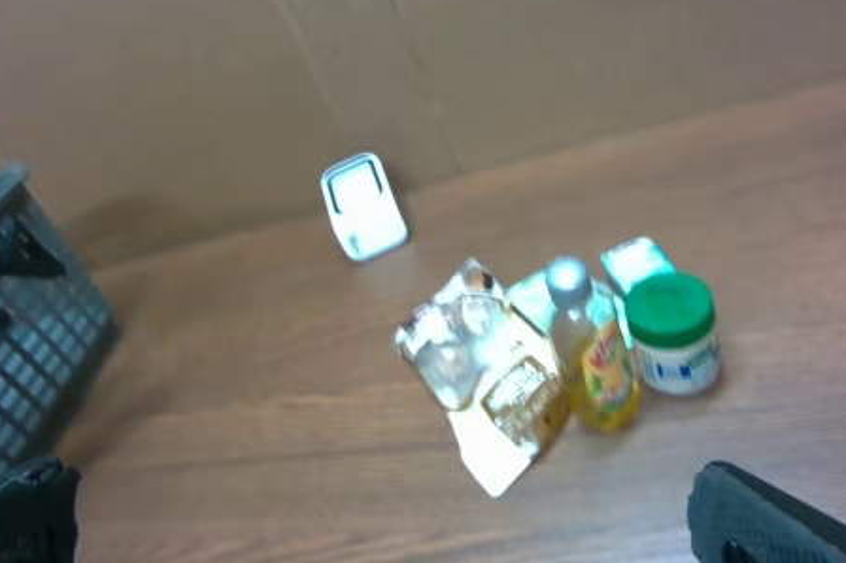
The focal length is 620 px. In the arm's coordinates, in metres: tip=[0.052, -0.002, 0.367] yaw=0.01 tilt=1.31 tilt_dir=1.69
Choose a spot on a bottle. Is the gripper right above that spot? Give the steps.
Bottle: at (599, 378)
Going straight down, the gripper lands: below the picture
Offset right in the picture ≈ 0.032 m
Offset up in the picture ≈ 0.253 m
Picture right, in the arm's axes = (cos(yaw), sin(yaw)) = (cos(0.01), sin(0.01)) = (1.000, 0.010)
Picture up, in the arm's axes = (-sin(yaw), cos(yaw)) = (-0.010, 1.000)
Move = offset right · picture right + offset up · picture up = 0.032 · (1.000, 0.010) + 0.253 · (-0.010, 1.000) = (0.029, 0.253) m
Goal = tip + move = (0.052, -0.002) + (0.029, 0.253) = (0.081, 0.251) m
Length of the move = √(0.029² + 0.253²) = 0.255 m
Lined up (within 0.02 m)? 0.255 ≥ 0.02, so no
